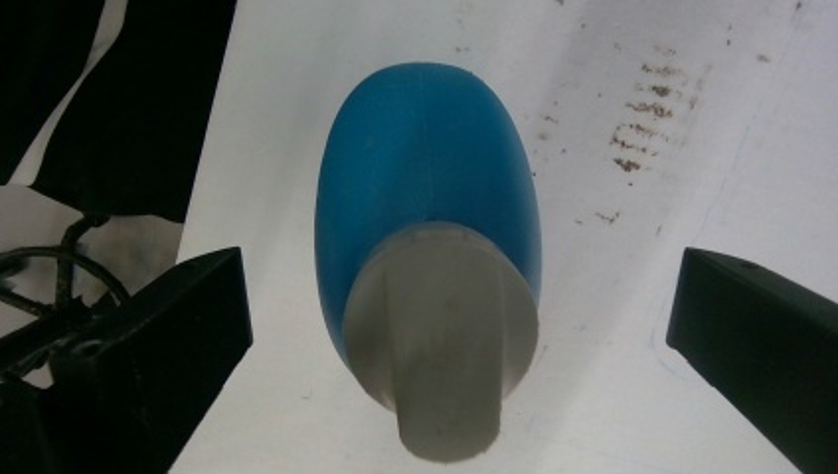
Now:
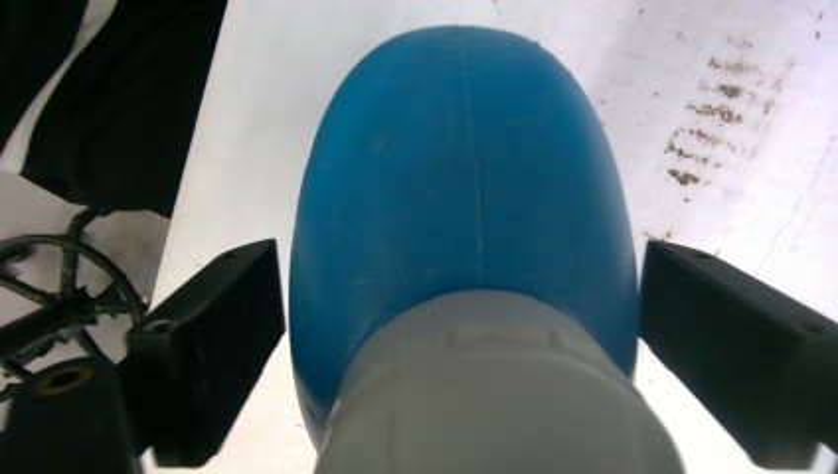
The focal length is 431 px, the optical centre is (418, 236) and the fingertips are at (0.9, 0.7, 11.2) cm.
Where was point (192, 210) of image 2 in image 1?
[203, 208]
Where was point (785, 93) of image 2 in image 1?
[706, 91]
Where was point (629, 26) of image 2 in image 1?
[573, 39]
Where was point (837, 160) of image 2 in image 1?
[752, 146]
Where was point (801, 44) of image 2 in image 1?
[715, 50]
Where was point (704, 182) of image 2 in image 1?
[644, 168]
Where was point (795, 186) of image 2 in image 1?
[720, 169]
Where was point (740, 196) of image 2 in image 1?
[675, 179]
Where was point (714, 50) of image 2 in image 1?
[645, 57]
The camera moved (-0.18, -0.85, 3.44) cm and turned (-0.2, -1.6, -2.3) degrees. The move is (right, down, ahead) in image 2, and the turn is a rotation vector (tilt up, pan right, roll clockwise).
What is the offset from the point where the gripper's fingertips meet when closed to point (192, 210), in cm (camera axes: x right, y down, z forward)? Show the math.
Match in image 1: (203, 208)
Lens distortion: small
Corrected for the turn = (203, 208) rotated by (0.2, 1.6, 2.3) degrees = (219, 199)
Shift in x = 219 - 192 = 27 px
Pixels from centre = 219 - 418 = -199 px
Depth = (focal length × move right - pixels from centre × move ahead) / shift = (431 × (-0.18) - (-199) × 3.44) / 27 = (-77.58 - (-684.56)) / 27 = 606.98 / 27 = 22.5 cm
Right of the camera = (x - centre x) × depth / focal length = (192 - 418) × 22.5 / 431 = -11.8 cm
Down from the camera = (y - centre y) × depth / focal length = (210 - 236) × 22.5 / 431 = -1.4 cm
Offset = (right, down, depth) - fingertips = (-11.8, -1.4, 22.5) - (0.9, 0.7, 11.2) = (-12.7, -2.1, 11.3) cm
Between the fingers? no
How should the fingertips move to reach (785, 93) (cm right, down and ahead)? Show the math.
Match in image 1: (706, 91)
Lens distortion: small
Corrected for the turn = (706, 91) rotated by (0.2, 1.6, 2.3) degrees = (730, 99)
Shift in x = 730 - 785 = -55 px
Pixels from centre = 730 - 418 = 312 px
Depth = (focal length × move right - pixels from centre × move ahead) / shift = (431 × (-0.18) - 312 × 3.44) / (-55) = (-77.58 - 1073.28) / (-55) = -1150.86 / (-55) = 20.9 cm
Right of the camera ≈ 18.0 cm
Down from the camera ≈ -7.0 cm
Offset = (right, down, depth) - fingertips = (18.0, -7.0, 20.9) - (0.9, 0.7, 11.2) = (17.1, -7.7, 9.7) cm
Between the fingers? no
